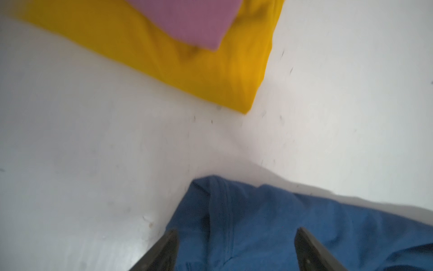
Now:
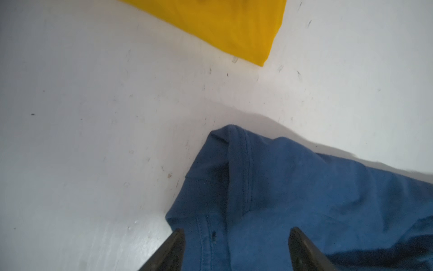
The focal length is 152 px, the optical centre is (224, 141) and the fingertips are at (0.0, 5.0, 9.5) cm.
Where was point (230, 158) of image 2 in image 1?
[213, 210]
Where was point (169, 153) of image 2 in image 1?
[151, 202]
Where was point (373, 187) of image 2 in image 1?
[349, 225]
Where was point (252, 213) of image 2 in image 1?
[234, 260]
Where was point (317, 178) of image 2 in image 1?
[297, 221]
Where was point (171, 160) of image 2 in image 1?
[153, 209]
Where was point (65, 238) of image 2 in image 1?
out of view
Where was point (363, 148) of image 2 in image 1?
[342, 185]
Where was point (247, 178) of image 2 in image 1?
[229, 229]
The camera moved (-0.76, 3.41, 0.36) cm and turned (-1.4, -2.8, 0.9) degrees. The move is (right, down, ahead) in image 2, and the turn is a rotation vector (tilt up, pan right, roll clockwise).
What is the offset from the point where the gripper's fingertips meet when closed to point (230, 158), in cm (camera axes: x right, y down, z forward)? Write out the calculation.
Same point in image 1: (213, 210)
Lens distortion: small, but non-square pixels can throw off triangulation
Depth by eye ~ 11.1 cm
Right of the camera = (x - centre x) * depth / focal length = (230 - 224) * 11.1 / 152 = 0.4 cm
Down from the camera = (y - centre y) * depth / focal length = (158 - 141) * 11.1 / 152 = 1.2 cm
From the fingertips = (right, down, depth) - fingertips = (0.4, 1.2, 11.1) - (0.0, 5.0, 9.5) = (0.4, -3.8, 1.6) cm
Would closing now pinch that exact spot? no
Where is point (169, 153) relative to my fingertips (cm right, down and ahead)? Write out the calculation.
Same point in image 1: (151, 202)
Lens distortion: small
Corrected for the turn = (151, 202) rotated by (1.4, 2.8, -0.9) degrees = (161, 198)
Shift in y = 198 - 153 = 45 px
Pixels from centre = 198 - 141 = 57 px
Depth = (focal length * move down - pixels from centre * move ahead) / shift = (152 * 3.41 - 57 * 0.36) / 45 = (518.32 - 20.52) / 45 = 497.8 / 45 = 11.1 cm
Right of the camera = (x - centre x) * depth / focal length = (169 - 224) * 11.1 / 152 = -4.0 cm
Down from the camera = (y - centre y) * depth / focal length = (153 - 141) * 11.1 / 152 = 0.9 cm
From the fingertips = (right, down, depth) - fingertips = (-4.0, 0.9, 11.1) - (0.0, 5.0, 9.5) = (-4.0, -4.1, 1.6) cm
Would closing now pinch that exact spot? no
